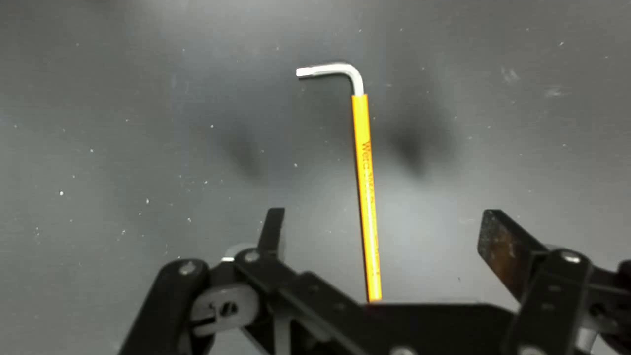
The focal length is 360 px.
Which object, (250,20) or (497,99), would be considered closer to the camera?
(250,20)

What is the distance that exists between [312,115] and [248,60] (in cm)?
4.4

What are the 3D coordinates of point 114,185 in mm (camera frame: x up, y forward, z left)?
(-3, 202, 113)

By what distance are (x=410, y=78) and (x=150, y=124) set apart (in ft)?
0.471

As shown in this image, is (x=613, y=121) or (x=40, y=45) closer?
(x=40, y=45)

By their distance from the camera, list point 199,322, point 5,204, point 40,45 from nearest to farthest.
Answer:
point 199,322 < point 40,45 < point 5,204

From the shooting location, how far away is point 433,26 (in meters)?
0.192

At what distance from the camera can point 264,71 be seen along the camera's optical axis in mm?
192

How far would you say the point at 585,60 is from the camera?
204mm

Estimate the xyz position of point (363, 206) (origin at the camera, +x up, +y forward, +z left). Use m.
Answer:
(-0.016, 0.209, -0.026)

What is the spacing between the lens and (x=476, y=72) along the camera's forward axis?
0.201m

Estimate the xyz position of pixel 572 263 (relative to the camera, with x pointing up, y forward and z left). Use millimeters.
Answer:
(-26, 111, -78)

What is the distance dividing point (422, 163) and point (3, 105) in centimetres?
22.8

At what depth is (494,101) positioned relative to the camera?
20.7cm

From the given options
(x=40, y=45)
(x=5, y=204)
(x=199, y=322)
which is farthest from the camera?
(x=5, y=204)

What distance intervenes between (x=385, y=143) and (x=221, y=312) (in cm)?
13.3

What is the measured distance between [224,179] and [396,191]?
0.332 feet

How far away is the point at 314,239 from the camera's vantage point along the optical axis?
0.726 feet

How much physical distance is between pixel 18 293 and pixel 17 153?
0.087m

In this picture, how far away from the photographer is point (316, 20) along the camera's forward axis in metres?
0.187

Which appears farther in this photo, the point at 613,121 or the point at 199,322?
the point at 613,121

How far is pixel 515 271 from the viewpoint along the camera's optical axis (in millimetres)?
132

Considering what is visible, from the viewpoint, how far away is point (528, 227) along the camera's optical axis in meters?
0.231
